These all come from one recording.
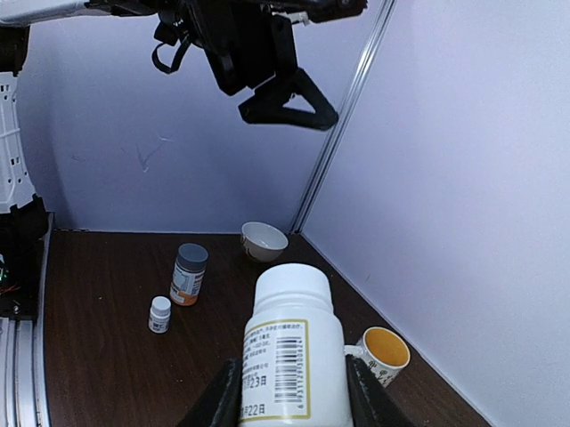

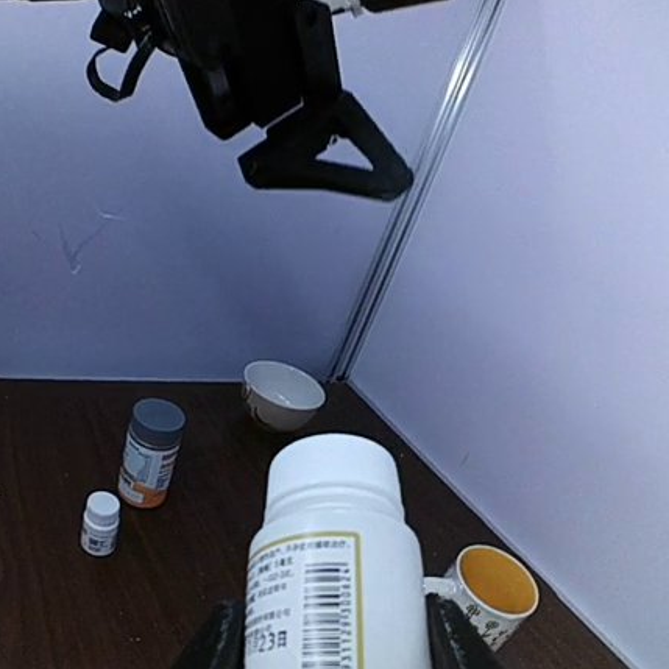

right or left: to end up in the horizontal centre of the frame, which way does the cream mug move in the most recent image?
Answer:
Left.
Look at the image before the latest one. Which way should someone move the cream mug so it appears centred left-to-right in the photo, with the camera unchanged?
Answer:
Left.
